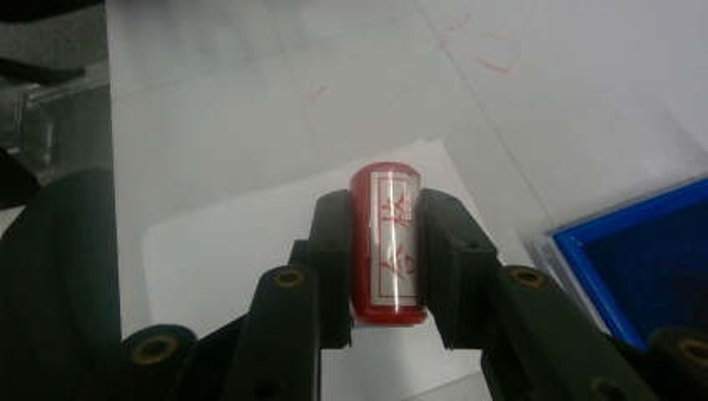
> How far away does the red cylindrical stamp @ (386, 243) sit from the point where this was shot?
Options: 93 mm | 45 mm | 193 mm
93 mm
> How far does the spot at pixel (331, 72) lie from the point of view of this shot?
Options: 118 mm | 213 mm
213 mm
> Say the depth of the spot at pixel (413, 283).
Options: 22 mm | 11 mm | 90 mm | 45 mm
90 mm
